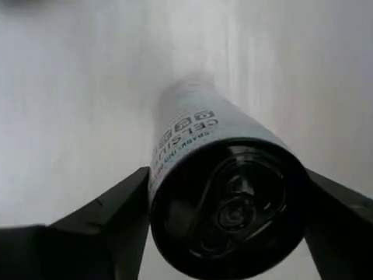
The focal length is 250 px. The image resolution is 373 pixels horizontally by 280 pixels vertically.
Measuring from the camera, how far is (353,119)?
0.815 ft

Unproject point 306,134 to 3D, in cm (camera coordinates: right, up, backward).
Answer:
(12.1, 0.6, -24.7)

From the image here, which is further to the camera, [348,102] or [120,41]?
[348,102]

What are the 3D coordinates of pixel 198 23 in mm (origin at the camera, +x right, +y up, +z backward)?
(10, 95, -204)

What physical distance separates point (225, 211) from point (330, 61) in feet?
0.69

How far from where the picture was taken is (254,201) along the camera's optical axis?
8.5 cm

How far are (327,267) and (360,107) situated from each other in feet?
0.74

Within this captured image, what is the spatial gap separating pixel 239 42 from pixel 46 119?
0.571ft

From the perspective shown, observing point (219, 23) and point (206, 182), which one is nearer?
point (206, 182)

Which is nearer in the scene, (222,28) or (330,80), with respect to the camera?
(222,28)

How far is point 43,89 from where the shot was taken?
20.6 cm

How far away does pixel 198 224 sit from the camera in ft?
0.28

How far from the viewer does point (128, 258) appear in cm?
7.5

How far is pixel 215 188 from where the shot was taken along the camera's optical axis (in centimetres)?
8.3

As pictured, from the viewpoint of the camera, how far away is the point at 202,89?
21.7cm

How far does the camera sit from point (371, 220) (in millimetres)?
59

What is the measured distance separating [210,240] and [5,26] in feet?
0.69
